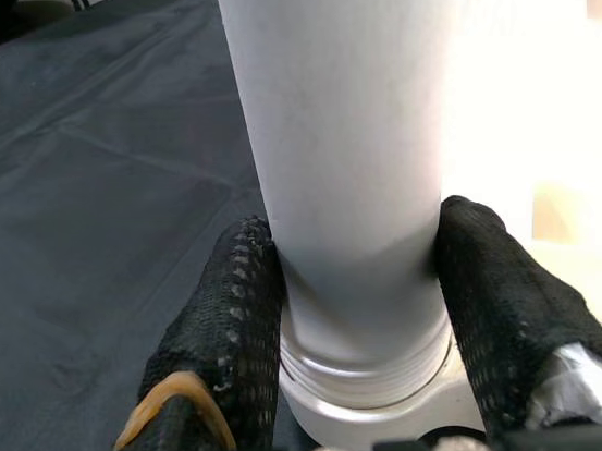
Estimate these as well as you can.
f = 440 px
the tube at (339, 109) distance from lens: 6.4 centimeters
which farther the point at (319, 353) vs the point at (543, 302): the point at (319, 353)
